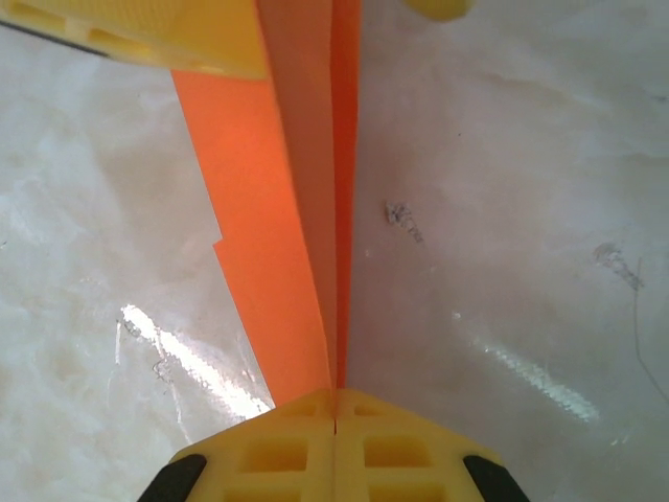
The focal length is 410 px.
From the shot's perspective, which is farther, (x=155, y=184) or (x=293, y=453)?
(x=155, y=184)

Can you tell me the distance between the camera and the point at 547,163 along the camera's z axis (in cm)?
10.7

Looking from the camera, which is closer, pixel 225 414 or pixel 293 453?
pixel 293 453

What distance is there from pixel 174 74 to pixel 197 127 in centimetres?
1.8

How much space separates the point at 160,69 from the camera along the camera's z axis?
122 millimetres

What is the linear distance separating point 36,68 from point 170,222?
2.66 inches

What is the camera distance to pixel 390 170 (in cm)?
11.2

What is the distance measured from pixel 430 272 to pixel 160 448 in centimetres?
9.2

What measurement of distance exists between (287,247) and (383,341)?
0.04 metres

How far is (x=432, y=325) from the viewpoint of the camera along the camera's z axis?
109 mm

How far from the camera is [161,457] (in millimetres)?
117

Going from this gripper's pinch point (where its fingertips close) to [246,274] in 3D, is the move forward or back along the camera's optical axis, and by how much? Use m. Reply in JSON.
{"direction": "forward", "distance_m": 0.022}

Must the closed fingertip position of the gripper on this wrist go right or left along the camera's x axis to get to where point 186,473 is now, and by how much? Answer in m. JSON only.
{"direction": "left", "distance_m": 0.022}

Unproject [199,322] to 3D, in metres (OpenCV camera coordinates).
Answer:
(-0.039, 0.019, 0.117)

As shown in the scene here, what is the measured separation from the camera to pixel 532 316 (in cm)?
10.6

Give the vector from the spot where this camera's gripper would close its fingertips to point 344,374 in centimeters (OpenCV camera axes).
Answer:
(0.2, -0.3, 1.6)

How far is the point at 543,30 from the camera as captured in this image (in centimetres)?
10.9

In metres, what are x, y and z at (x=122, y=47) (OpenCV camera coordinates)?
(-0.032, -0.031, 0.062)

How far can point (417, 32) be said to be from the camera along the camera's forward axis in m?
0.11

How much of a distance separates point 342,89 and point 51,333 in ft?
0.37

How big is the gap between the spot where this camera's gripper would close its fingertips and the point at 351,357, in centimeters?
2.0

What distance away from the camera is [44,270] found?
0.12 metres

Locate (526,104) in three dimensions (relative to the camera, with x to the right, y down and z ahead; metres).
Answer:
(0.051, -0.040, 0.108)

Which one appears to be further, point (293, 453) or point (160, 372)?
point (160, 372)
